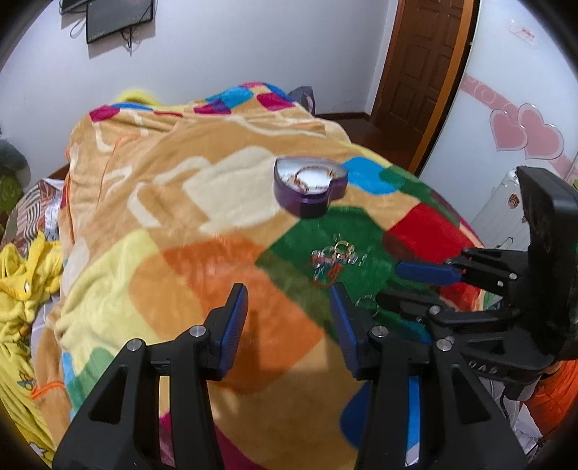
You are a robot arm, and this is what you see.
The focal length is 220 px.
From the camera's point of view, is the spot at (292, 405) more than 5 cm away? Answer: Yes
Is distance camera to the spot at (267, 318) smaller than 9 cm? Answer: No
Point to the colourful patchwork blanket, then give the depth in cm. Not visible? Then just say 'absent'. Answer: (181, 217), 25.0 cm
